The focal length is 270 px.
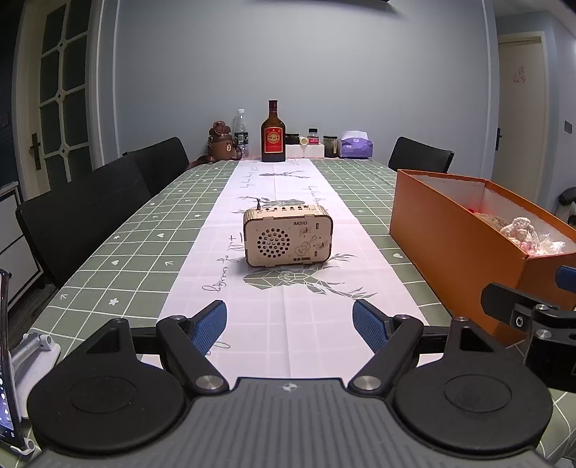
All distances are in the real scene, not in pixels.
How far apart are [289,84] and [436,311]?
3.675ft

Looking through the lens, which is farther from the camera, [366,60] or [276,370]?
[366,60]

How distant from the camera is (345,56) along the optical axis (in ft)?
3.308

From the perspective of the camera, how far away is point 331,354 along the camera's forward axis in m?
0.229

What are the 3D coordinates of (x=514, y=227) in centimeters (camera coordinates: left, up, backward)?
(-25.6, 1.4, -22.4)

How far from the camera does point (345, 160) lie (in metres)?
1.098

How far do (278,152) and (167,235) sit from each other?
69.8 cm

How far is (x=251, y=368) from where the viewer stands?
0.215 metres

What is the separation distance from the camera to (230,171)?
2.962ft

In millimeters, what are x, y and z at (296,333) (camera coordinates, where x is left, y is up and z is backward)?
(-8, -92, -255)

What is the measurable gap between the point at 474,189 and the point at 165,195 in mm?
731

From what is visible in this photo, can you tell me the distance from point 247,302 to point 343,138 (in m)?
1.060

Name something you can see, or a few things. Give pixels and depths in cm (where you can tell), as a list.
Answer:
- dark bottle (274, 133): 99.6 cm
- stand (28, 352)
- purple tissue box (356, 144): 112.1 cm
- wooden radio (287, 236): 34.3 cm
- white runner (288, 187): 70.9 cm

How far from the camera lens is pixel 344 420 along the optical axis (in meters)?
0.047

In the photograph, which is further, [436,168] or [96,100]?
[96,100]

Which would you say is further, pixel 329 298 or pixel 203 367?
pixel 329 298

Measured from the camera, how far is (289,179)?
0.793 metres

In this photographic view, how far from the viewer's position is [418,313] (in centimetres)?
27.2
